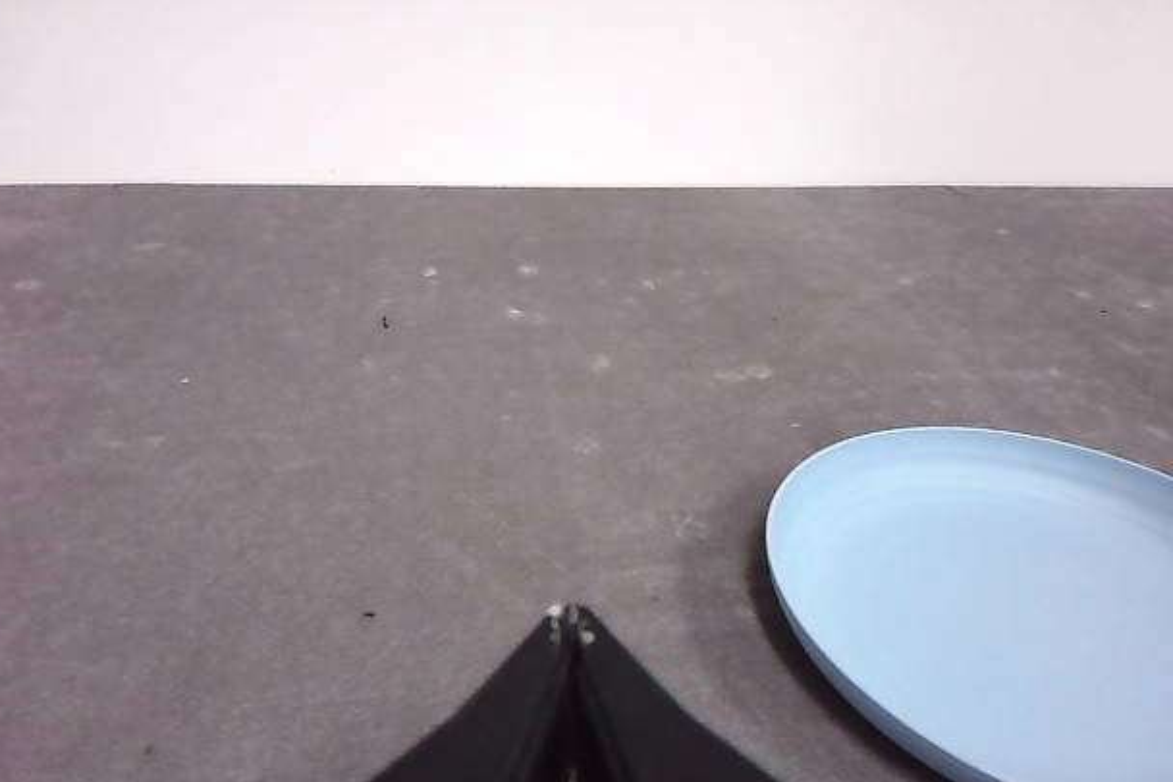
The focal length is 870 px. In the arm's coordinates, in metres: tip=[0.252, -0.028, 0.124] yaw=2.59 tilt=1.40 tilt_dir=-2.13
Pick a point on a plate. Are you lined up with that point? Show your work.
Plate: pixel (998, 605)
Where the gripper would land if lowered vertically: below the image
Error right in the image ≈ 0.158 m
Error up in the image ≈ 0.146 m
Image right, in the arm's axes = (cos(yaw), sin(yaw)) = (cos(2.59), sin(2.59)) = (-0.852, 0.524)
Image up, in the arm's axes = (-sin(yaw), cos(yaw)) = (-0.524, -0.852)
Move = error right × image right + error up × image up = 0.158 × (-0.852, 0.524) + 0.146 × (-0.524, -0.852) = (-0.211, -0.042) m
Goal = tip + move = (0.252, -0.028) + (-0.211, -0.042) = (0.041, -0.070) m
Length of the move = √((-0.211)² + (-0.042)²) = 0.215 m
Lined up (within 0.02 m)? 0.215 ≥ 0.02, so no
